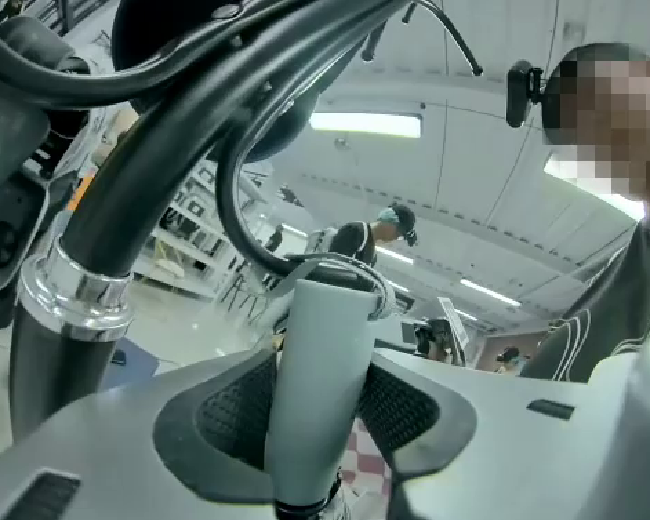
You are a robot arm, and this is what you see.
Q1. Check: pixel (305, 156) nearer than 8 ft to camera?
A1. No

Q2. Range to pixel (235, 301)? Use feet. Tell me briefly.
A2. About 11.0 ft.

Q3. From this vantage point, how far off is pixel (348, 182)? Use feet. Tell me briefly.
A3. It's about 11.0 ft away.

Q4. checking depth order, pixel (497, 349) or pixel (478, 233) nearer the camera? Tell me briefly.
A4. Pixel (478, 233), it seems.

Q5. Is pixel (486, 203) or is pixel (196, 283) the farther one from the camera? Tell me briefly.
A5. I'd go with pixel (196, 283).

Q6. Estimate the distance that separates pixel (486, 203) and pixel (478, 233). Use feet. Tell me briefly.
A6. Best guess: 1.8 ft.

